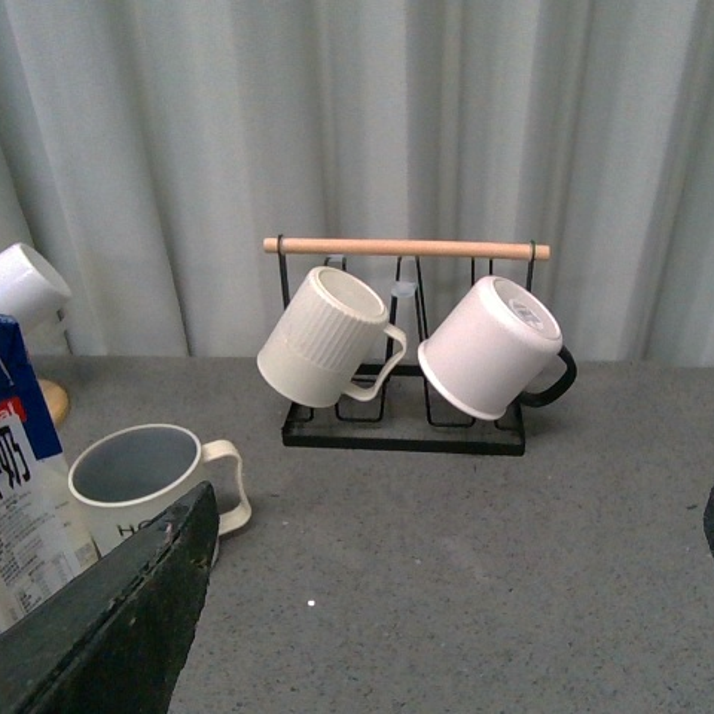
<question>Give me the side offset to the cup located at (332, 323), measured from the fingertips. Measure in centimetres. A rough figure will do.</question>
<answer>Left by 6 centimetres.</answer>
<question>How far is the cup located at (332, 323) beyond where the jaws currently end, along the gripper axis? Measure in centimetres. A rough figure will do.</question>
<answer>35 centimetres.</answer>
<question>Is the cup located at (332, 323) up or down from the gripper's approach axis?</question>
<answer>Down.</answer>
